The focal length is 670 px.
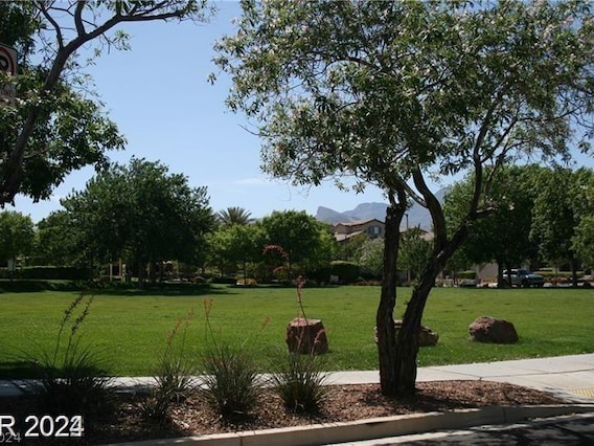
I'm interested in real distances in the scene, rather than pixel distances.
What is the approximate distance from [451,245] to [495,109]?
81.6 inches

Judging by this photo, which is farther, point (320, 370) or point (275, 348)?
point (275, 348)

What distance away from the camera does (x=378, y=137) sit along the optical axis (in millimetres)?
8569

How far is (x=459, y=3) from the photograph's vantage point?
360 inches

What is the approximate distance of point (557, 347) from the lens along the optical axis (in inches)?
629

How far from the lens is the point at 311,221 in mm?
70573

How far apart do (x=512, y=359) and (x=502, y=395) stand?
13.6 ft

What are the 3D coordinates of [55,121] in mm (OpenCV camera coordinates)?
(-2842, -1190, 7912)

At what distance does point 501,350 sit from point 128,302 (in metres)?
23.6

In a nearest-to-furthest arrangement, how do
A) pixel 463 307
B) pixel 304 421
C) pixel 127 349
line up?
pixel 304 421, pixel 127 349, pixel 463 307

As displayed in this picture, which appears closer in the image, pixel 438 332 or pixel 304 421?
pixel 304 421

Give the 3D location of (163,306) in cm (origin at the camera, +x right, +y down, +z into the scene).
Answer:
(-610, 380, 3071)

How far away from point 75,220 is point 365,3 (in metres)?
48.3

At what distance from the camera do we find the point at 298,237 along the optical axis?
6919 cm

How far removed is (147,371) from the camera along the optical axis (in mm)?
11235

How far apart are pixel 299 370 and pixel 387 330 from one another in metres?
1.68

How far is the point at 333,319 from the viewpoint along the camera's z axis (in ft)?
75.6

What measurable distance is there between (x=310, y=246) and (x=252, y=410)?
6108cm

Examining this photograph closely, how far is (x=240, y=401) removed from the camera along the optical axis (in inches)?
314

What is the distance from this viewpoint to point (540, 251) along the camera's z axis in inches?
2416

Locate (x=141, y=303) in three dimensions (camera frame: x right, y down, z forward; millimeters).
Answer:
(-7736, 3985, 33452)

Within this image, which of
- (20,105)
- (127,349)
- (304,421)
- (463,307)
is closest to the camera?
(20,105)

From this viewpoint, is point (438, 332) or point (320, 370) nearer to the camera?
point (320, 370)
